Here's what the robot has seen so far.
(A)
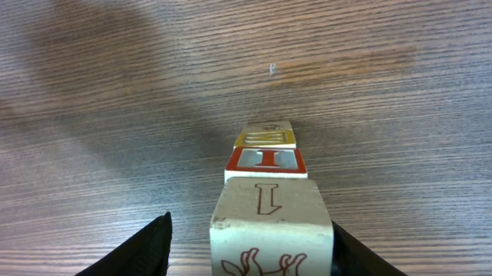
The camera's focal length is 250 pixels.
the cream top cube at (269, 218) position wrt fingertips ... 7 mm to the right, 27 mm up, 24 mm back
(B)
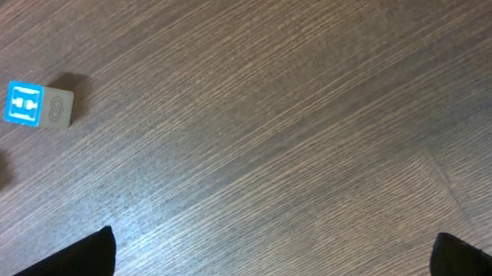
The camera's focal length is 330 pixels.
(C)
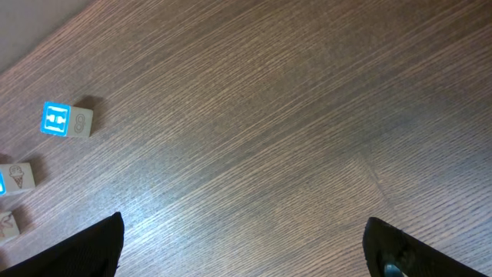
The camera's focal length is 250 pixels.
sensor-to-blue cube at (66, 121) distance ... 239 mm
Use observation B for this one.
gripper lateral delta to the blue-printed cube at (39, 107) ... 172 mm to the left
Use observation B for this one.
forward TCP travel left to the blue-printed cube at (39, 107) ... 151 mm
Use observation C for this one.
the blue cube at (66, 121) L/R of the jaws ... left
